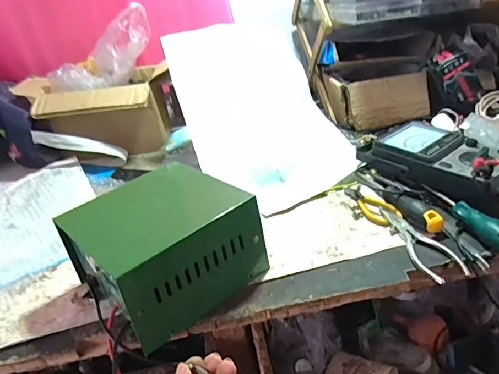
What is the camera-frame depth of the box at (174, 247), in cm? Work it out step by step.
Edges: (81, 282), (255, 196)
Real size across the view ≈ 22.5 cm
Size in pixels = sqrt((255 - 81)^2 + (282 - 196)^2) = 194 px
Focal length ≈ 420 px
Distance = focal length * real size / size in pixels = 420 * 22.5 / 194 = 48.7 cm
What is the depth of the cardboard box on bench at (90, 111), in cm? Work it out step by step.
Edges: (11, 91), (169, 72)
Real size across the view ≈ 31.2 cm
Size in pixels = sqrt((169 - 11)^2 + (91 - 72)^2) = 159 px
Distance = focal length * real size / size in pixels = 420 * 31.2 / 159 = 82.4 cm
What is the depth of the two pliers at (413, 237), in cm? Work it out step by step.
Edges: (356, 189), (469, 276)
Real size across the view ≈ 18.2 cm
Size in pixels = sqrt((469 - 356)^2 + (276 - 189)^2) = 143 px
Distance = focal length * real size / size in pixels = 420 * 18.2 / 143 = 53.5 cm
